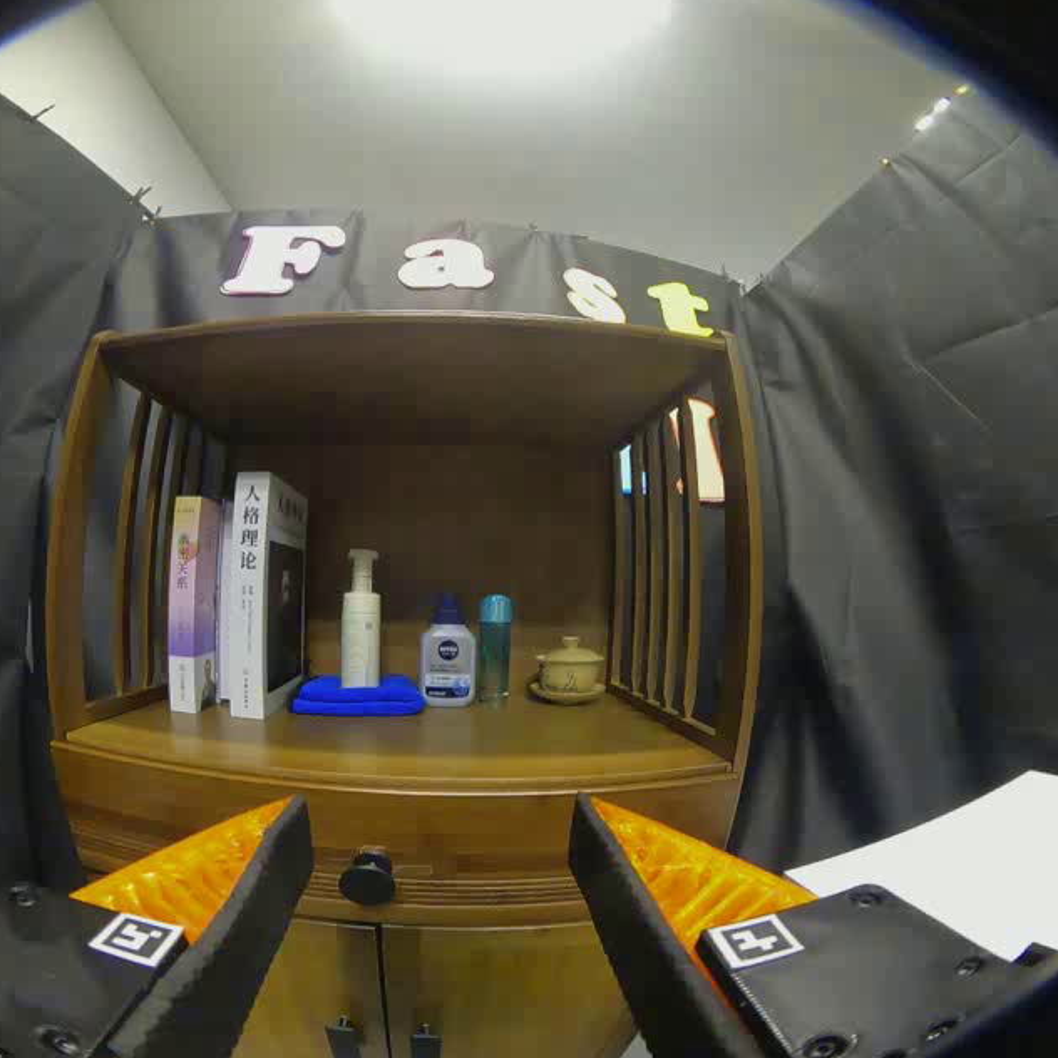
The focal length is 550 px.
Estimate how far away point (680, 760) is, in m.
0.384
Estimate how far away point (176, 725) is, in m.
0.434
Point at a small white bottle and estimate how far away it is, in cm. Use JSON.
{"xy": [447, 643], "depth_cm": 59.7}
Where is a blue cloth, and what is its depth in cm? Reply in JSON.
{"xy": [320, 697], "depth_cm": 53.5}
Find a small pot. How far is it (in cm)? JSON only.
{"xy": [573, 677], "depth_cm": 61.1}
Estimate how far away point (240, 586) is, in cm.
49.3
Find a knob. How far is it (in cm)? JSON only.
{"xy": [365, 881], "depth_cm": 30.3}
